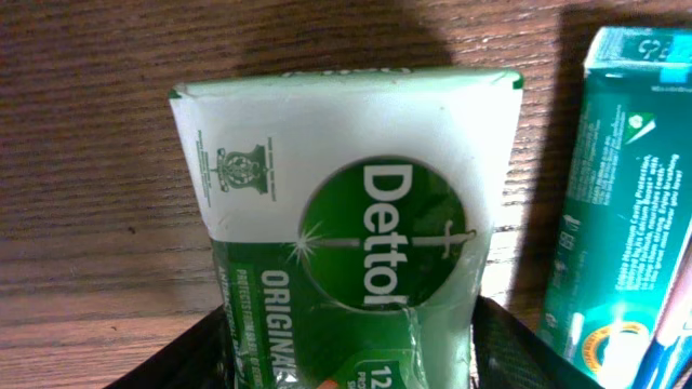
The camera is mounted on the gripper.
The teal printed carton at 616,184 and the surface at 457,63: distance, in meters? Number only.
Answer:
0.042
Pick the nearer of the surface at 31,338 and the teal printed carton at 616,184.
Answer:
teal printed carton at 616,184
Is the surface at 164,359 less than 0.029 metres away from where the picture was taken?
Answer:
No
